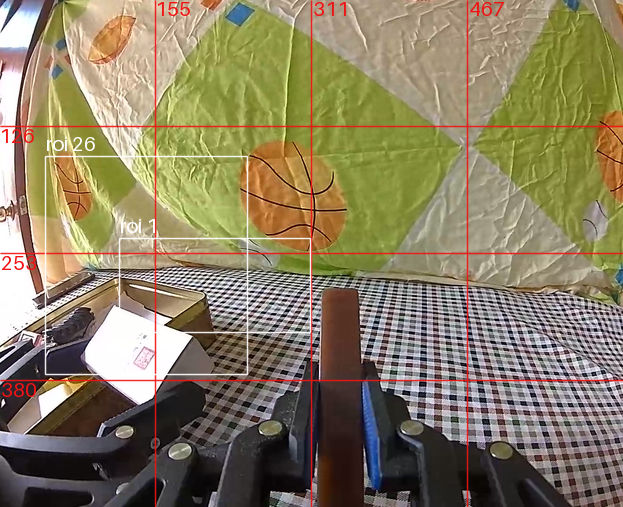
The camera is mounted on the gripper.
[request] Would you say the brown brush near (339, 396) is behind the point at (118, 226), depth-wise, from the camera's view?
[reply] No.
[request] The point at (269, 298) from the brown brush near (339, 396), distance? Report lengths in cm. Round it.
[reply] 31
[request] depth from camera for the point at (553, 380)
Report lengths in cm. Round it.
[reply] 19
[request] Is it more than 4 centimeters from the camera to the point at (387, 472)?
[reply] Yes.
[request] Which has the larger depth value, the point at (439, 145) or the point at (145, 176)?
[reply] point at (145, 176)
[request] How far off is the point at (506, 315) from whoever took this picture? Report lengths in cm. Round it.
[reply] 31
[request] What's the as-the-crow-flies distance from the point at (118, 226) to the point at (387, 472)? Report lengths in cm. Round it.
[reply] 61
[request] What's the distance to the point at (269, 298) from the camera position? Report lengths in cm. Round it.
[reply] 39
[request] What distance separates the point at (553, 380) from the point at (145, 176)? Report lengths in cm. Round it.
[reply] 64
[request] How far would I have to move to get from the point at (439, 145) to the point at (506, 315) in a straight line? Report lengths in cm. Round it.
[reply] 24
